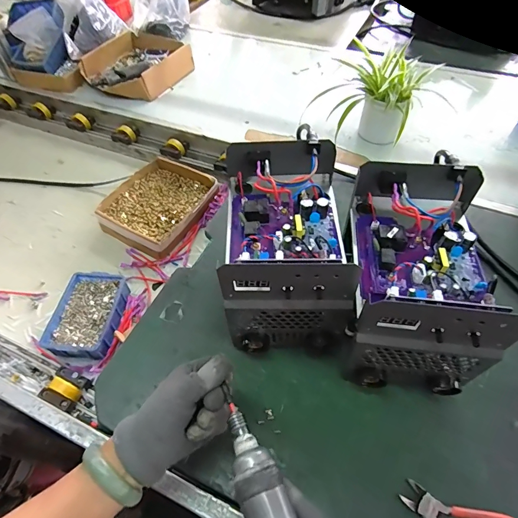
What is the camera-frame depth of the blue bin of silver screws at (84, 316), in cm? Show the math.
Opposite edges: (106, 273), (66, 357)
True size across the line of sight ≈ 16.2 cm
Apparent size = √((106 - 66)² + (357 - 273)²) = 93 px
Focal length ≈ 360 px
Depth = focal length × true size / apparent size = 360 × 16.2 / 93 = 62.7 cm
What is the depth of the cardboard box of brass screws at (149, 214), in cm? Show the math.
Opposite edges: (192, 167), (124, 244)
True size across the line of sight ≈ 22.1 cm
Apparent size = √((192 - 124)² + (244 - 167)²) = 103 px
Depth = focal length × true size / apparent size = 360 × 22.1 / 103 = 77.2 cm
